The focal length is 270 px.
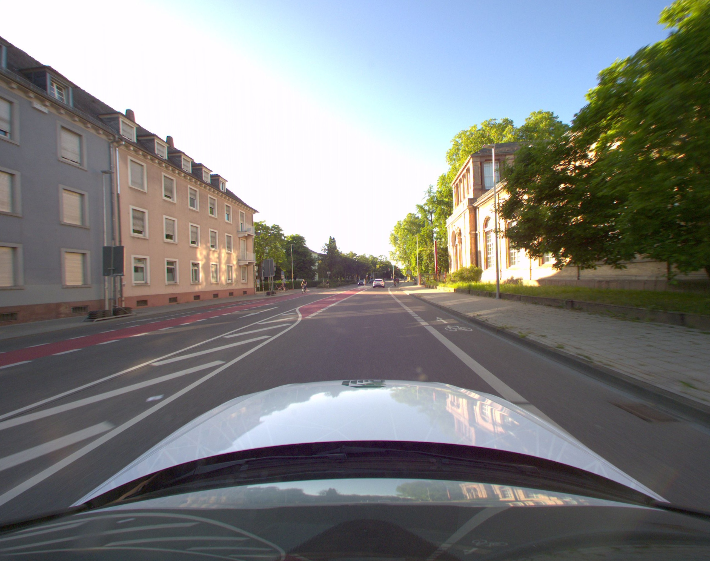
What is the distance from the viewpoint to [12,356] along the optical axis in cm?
635

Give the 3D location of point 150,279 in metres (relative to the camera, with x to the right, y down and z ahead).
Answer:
(-15.63, 0.02, 19.84)

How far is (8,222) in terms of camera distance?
12.2m

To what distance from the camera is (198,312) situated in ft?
52.1

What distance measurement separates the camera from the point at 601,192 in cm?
537

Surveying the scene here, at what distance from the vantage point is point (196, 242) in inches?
990

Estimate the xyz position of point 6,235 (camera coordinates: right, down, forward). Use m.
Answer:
(-16.22, -1.99, 12.20)

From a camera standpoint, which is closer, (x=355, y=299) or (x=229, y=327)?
(x=229, y=327)

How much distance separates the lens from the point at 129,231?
59.9ft

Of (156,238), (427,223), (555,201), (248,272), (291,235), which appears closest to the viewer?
(555,201)

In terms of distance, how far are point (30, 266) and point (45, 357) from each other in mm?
11727

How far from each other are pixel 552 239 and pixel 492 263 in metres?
21.3

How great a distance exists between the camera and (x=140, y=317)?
1473cm

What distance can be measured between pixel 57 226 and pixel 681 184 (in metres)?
24.8

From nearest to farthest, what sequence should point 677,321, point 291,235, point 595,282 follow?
point 677,321
point 595,282
point 291,235

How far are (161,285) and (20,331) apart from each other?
33.6 ft

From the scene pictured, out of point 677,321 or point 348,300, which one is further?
point 348,300

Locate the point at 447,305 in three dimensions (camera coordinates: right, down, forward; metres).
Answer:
(4.44, 1.31, 13.54)

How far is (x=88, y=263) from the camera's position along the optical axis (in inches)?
615

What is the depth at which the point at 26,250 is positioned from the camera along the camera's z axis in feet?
42.3

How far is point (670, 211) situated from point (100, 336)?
54.7 feet

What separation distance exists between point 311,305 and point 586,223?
13.3 m

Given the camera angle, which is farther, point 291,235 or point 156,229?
point 291,235
